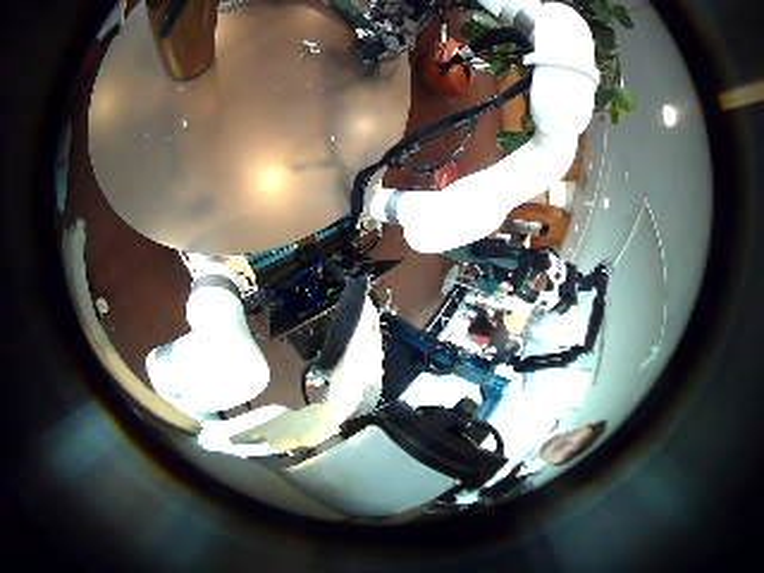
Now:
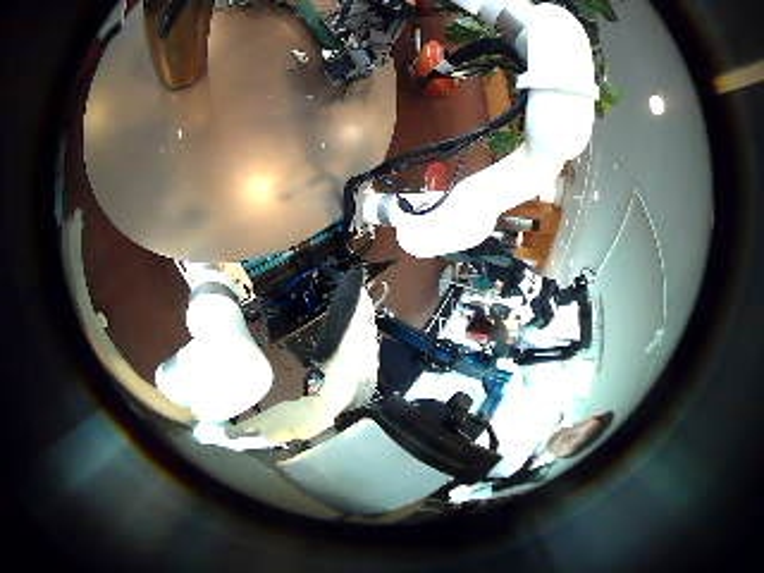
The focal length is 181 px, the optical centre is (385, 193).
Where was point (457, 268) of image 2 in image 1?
[462, 268]
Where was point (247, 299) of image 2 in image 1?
[248, 292]
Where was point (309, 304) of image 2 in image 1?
[312, 298]
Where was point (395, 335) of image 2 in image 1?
[396, 334]
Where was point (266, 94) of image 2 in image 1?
[277, 82]
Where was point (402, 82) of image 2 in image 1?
[416, 78]
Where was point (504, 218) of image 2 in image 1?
[512, 220]
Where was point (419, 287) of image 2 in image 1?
[423, 286]
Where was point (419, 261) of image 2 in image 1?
[423, 257]
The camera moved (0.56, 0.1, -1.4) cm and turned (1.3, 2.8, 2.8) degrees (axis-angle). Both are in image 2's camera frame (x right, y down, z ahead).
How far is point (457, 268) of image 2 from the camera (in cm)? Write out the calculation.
Same point in image 1: (462, 268)
Lens distortion: too large to triangulate
Depth ≈ 337.6 cm
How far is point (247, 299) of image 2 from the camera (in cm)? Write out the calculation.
Same point in image 1: (248, 292)
Lens distortion: too large to triangulate
Depth ≈ 32.1 cm
